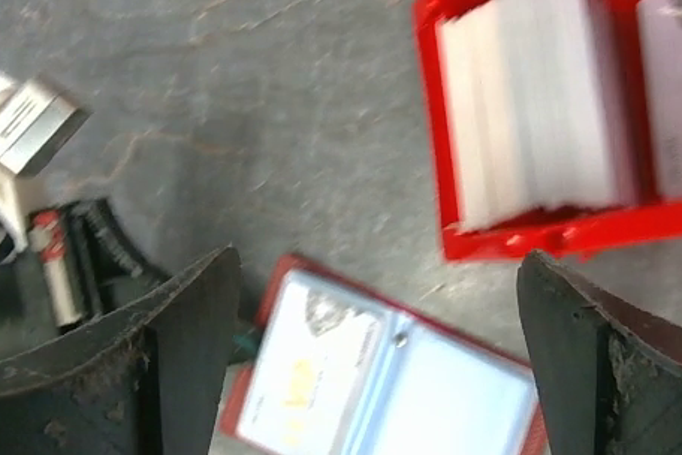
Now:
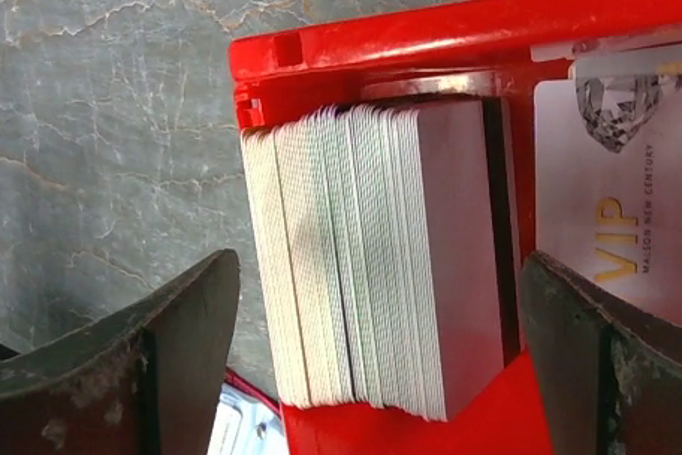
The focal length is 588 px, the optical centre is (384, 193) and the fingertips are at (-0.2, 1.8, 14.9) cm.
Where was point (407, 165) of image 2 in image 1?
[574, 16]
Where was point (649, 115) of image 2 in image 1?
out of view
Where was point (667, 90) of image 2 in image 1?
out of view
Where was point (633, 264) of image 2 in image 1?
out of view
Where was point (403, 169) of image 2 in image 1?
[571, 20]
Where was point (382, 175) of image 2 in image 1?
[555, 28]
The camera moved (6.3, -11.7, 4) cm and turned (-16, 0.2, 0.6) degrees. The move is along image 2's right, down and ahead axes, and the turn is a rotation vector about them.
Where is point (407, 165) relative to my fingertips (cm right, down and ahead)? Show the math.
Match in image 1: (574, 16)
Lens distortion: small
With the camera's turn undone = (574, 16) rotated by (16, -0.2, -0.6) degrees = (595, -187)
Shift in y = -187 - 165 = -352 px
Pixels from centre = -187 - 193 = -380 px
Depth = (focal length * move down - pixels from centre * move ahead) / shift = (588 * (-11.7) - (-380) * 4) / (-352) = (-6879.6 - (-1520)) / (-352) = -5359.6 / (-352) = 15.2 cm
Right of the camera = (x - centre x) * depth / focal length = (407 - 384) * 15.2 / 588 = 0.6 cm
Down from the camera = (y - centre y) * depth / focal length = (165 - 193) * 15.2 / 588 = -0.7 cm
From the fingertips = (right, down, depth) - fingertips = (0.6, -0.7, 15.2) - (-0.2, 1.8, 14.9) = (0.8, -2.5, 0.3) cm
Is that point where the fingertips would close? no
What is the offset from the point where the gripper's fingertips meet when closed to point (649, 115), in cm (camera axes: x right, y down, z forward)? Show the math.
Match in image 1: out of view, so can't triangulate
Depth by eye ~ 16.7 cm
Right of the camera = (x - centre x) * depth / focal length = (649 - 384) * 16.7 / 588 = 7.5 cm
Down from the camera = (y - centre y) * depth / focal length = (115 - 193) * 16.7 / 588 = -2.2 cm
From the fingertips = (right, down, depth) - fingertips = (7.5, -2.2, 16.7) - (-0.2, 1.8, 14.9) = (7.7, -4.0, 1.8) cm
Is that point where the fingertips would close? no
